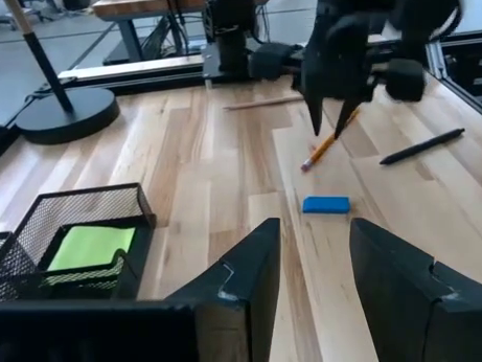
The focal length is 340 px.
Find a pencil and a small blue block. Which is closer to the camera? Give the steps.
Pencil: at (320, 152), depth ≈ 45.7 cm
Small blue block: at (317, 204), depth ≈ 37.6 cm
Depths: 37.6 < 45.7
Closer to the camera: small blue block
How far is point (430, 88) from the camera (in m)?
0.591
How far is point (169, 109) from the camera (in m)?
0.598
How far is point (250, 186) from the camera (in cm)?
41.6
